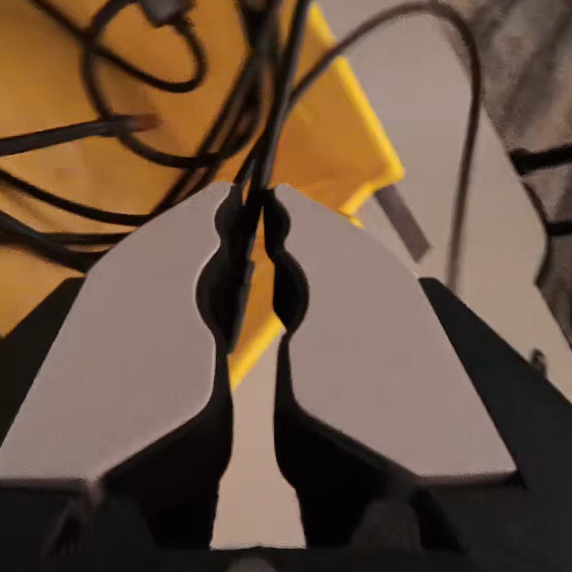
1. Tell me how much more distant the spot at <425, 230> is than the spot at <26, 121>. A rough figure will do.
Approximately 7 inches.
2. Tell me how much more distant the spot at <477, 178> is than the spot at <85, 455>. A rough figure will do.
Approximately 15 inches.
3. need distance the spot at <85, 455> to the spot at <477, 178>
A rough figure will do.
Approximately 17 inches.
